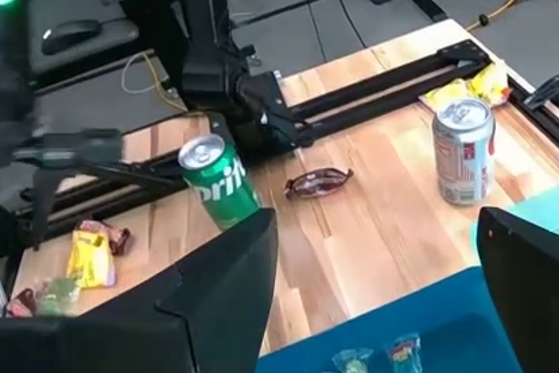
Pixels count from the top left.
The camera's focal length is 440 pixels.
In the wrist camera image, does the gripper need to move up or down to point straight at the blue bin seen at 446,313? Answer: down
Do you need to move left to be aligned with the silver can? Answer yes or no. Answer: no
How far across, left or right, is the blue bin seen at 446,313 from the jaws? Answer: right: 8.8 cm
